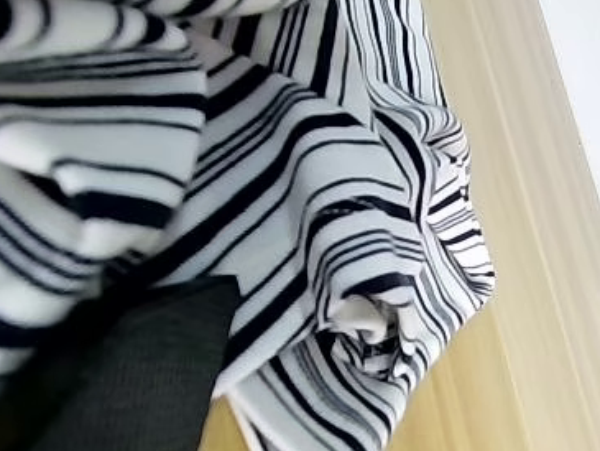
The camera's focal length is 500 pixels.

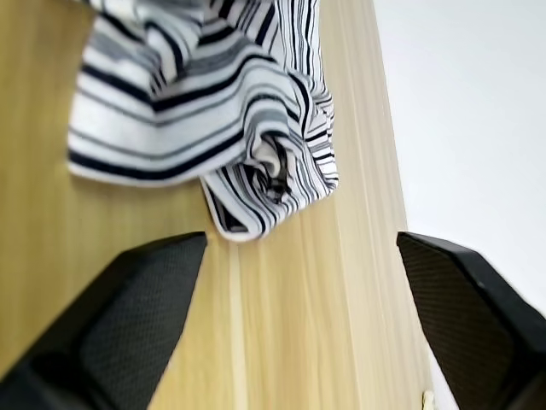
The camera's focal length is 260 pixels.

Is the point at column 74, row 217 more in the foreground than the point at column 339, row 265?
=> yes
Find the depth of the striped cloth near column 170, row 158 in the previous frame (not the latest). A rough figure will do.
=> Estimated at 9 centimeters.
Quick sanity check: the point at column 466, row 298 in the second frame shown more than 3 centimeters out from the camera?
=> yes
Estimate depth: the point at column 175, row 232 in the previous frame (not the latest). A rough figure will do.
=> 10 centimeters, roughly.
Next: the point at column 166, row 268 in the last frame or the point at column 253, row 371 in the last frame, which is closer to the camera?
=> The point at column 166, row 268 in the last frame, I think.
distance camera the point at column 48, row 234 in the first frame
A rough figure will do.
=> Roughly 8 centimeters from the viewpoint.
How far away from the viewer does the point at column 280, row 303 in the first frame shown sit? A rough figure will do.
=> Maybe 11 centimeters.
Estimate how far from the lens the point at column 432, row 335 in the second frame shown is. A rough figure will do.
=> Approximately 8 centimeters.
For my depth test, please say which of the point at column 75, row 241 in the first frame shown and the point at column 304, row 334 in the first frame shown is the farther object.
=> the point at column 304, row 334 in the first frame shown
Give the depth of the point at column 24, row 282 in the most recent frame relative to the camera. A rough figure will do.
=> Its depth is about 7 centimeters.
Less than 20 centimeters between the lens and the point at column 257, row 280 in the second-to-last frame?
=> yes
